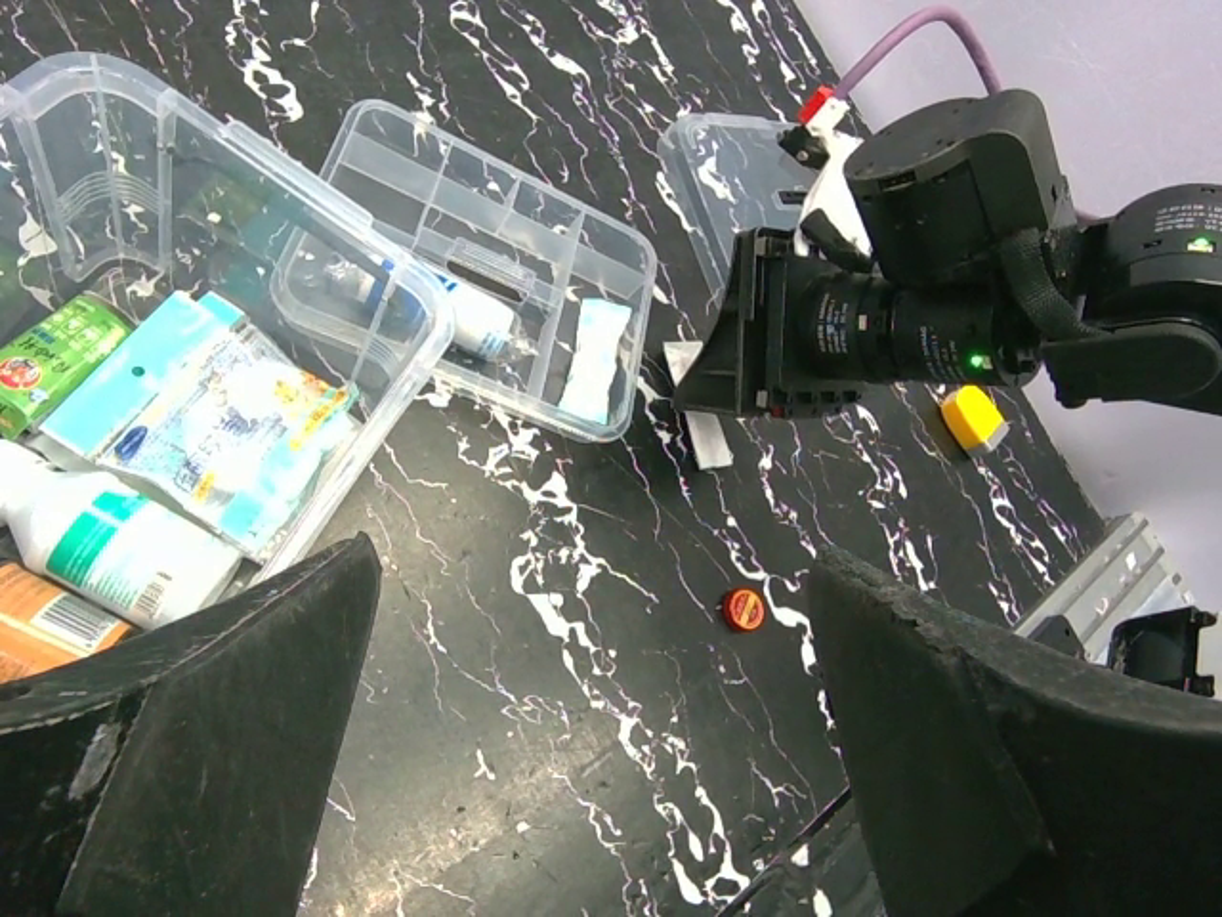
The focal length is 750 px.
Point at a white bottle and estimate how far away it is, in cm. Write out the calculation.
Pixel: (86, 533)
Edges: (74, 588), (127, 487)
Apparent span = √((127 - 74)² + (588 - 487)²) = 114 px
Actual span ≈ 4.2 cm
Depth = focal length × actual span / apparent span = 750 × 4.2 / 114 = 27.6 cm
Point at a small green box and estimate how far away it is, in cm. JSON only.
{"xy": [52, 358], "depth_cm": 30.9}
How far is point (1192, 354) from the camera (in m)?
0.258
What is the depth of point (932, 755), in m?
0.092
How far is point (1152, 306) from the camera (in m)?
0.268
